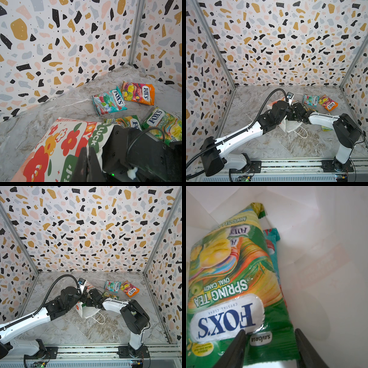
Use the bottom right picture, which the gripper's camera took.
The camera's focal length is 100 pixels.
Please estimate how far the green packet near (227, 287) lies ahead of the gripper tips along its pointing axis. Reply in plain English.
The approach depth from the fingertips to the green packet near (227, 287) is about 29 millimeters.
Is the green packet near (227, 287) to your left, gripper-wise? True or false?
true
